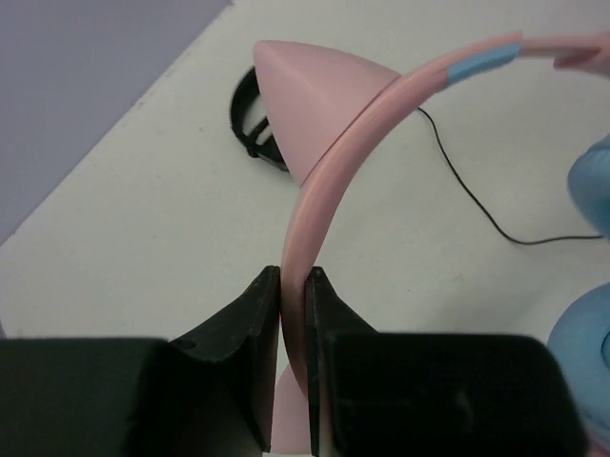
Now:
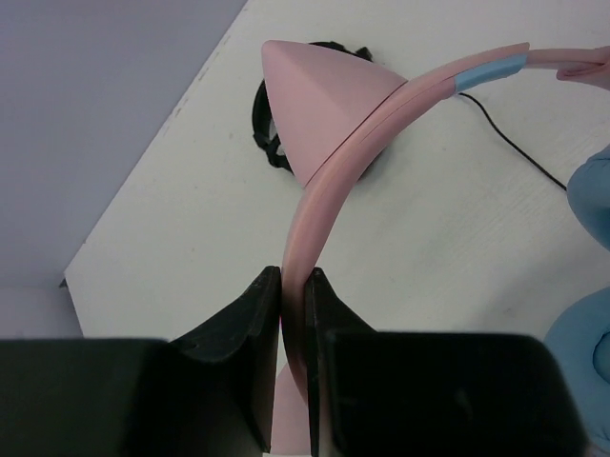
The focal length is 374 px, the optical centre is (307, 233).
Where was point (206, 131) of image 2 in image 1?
[173, 124]
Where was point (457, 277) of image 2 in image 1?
[417, 253]
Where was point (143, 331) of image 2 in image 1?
[89, 324]
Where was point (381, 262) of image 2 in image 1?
[351, 242]
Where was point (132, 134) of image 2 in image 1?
[90, 121]
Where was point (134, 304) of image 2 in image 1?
[79, 295]
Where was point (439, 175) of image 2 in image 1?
[402, 169]
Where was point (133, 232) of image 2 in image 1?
[81, 222]
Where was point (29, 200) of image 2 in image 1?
out of view
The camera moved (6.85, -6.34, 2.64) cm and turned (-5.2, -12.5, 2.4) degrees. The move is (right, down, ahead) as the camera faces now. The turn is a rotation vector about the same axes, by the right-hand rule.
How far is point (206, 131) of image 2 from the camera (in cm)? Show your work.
In image 1: (173, 124)
Lens distortion: small
With the camera's turn undone = (173, 124) rotated by (5.2, 12.5, -2.4) degrees = (252, 97)
Parallax in x = 252 - 206 = 46 px
Pixels from centre = 252 - 307 = -55 px
Depth = (focal length · move right - pixels from centre · move ahead) / parallax = (374 · 6.85 - (-55) · 2.64) / 46 = (2561.9 - (-145.2)) / 46 = 2707.1 / 46 = 58.9 cm
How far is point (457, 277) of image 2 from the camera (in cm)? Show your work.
In image 1: (417, 253)
Lens distortion: small
With the camera's turn undone = (417, 253) rotated by (5.2, 12.5, -2.4) degrees = (513, 212)
Parallax in y = 212 - 277 = -65 px
Pixels from centre = 212 - 233 = -21 px
Depth = (focal length · move down - pixels from centre · move ahead) / parallax = (374 · (-6.34) - (-21) · 2.64) / (-65) = (-2371.16 - (-55.44)) / (-65) = -2315.72 / (-65) = 35.6 cm
